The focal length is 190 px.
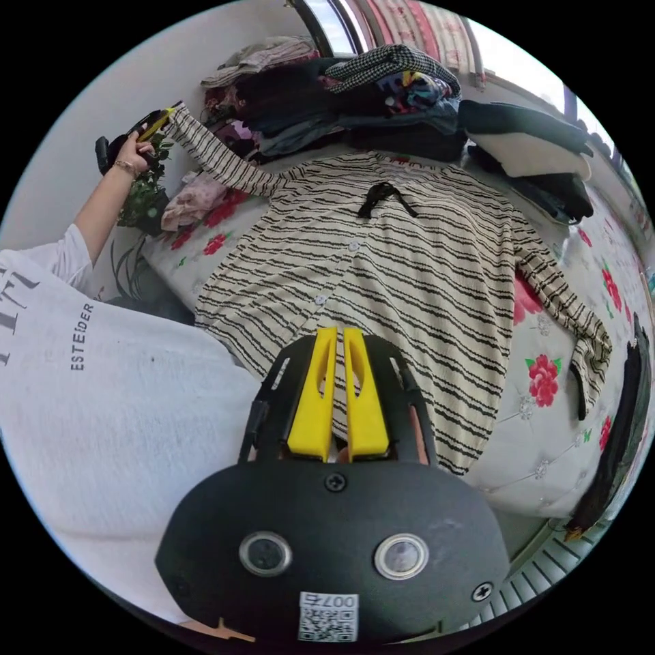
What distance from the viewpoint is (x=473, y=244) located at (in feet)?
1.144

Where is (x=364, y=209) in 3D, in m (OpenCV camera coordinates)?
(0.106, -0.347, 0.471)

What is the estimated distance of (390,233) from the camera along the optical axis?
437 mm

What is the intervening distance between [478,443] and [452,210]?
542 millimetres

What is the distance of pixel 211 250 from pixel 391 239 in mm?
661

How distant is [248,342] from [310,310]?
0.179m

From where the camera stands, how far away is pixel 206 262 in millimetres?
624

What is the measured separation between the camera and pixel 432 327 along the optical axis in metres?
0.354

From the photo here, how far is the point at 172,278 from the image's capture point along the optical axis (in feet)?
2.220

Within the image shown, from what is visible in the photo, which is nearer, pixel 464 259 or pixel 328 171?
pixel 464 259

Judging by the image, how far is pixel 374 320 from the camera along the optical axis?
0.391 meters

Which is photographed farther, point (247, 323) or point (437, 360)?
point (247, 323)

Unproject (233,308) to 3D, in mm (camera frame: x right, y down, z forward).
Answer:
(-255, -66, 492)

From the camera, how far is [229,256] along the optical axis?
0.560 meters

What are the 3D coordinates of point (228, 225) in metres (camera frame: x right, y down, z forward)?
(-0.414, -0.451, 0.677)

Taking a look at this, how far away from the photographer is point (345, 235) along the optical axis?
468 mm

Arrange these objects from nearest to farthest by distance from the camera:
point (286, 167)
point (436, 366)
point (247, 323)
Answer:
1. point (436, 366)
2. point (247, 323)
3. point (286, 167)

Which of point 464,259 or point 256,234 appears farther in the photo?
point 256,234

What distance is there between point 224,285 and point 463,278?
644 mm

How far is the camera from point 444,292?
1.171ft

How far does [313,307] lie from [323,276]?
3.45 inches

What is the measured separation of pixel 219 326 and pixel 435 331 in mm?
519

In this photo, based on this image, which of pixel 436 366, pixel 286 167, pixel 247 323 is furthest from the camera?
pixel 286 167
